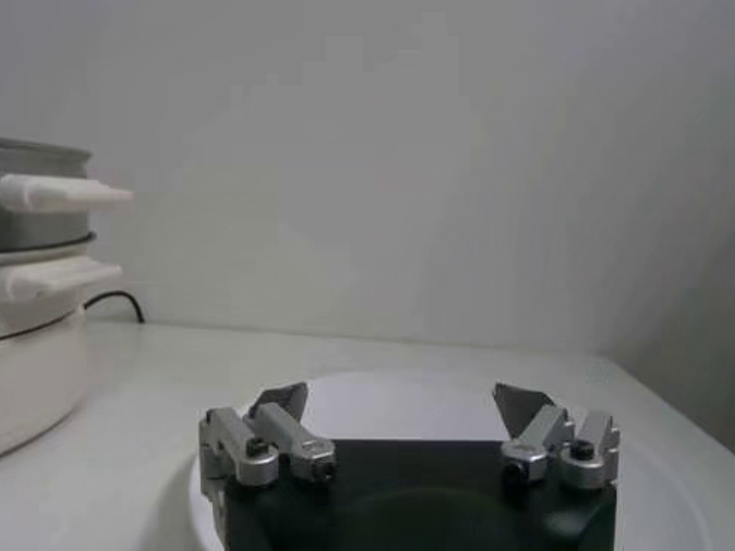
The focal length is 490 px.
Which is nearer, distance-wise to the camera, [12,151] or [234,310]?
[12,151]

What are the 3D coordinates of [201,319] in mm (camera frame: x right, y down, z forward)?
(-234, 62, 697)

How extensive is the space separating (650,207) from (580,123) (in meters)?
0.15

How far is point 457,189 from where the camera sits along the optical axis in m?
0.64

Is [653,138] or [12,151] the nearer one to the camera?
[12,151]

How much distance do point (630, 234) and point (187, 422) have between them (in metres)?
0.58

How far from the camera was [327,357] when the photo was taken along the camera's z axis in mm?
607

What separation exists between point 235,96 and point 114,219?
0.24 m

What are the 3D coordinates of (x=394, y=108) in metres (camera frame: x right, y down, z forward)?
(0.035, -0.214, 0.629)

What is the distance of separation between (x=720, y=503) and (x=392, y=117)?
1.695ft

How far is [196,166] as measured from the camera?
657 millimetres

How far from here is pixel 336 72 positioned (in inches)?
24.57

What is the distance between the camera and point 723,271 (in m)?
0.65

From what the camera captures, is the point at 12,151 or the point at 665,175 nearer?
the point at 12,151

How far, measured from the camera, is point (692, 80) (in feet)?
1.98

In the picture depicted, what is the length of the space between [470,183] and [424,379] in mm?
288

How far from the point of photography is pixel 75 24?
2.089 ft

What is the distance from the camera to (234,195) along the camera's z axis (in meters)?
0.66

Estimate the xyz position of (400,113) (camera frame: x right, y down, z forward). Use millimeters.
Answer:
(43, -208, 629)

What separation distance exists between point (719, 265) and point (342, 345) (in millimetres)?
521

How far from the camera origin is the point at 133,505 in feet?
1.03
